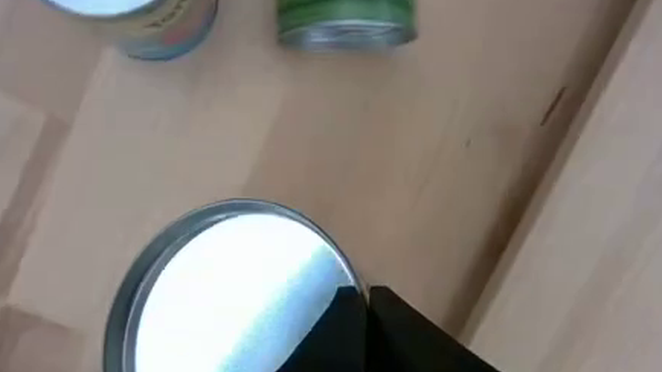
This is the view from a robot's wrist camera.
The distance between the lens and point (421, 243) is 29.3 cm.
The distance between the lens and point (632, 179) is 26.1 cm.
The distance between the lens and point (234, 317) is 11.8 cm.
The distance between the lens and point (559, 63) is 29.7 cm.
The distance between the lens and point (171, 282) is 12.2 cm.
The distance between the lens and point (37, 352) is 26.4 cm.
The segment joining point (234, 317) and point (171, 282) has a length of 1.9 cm.
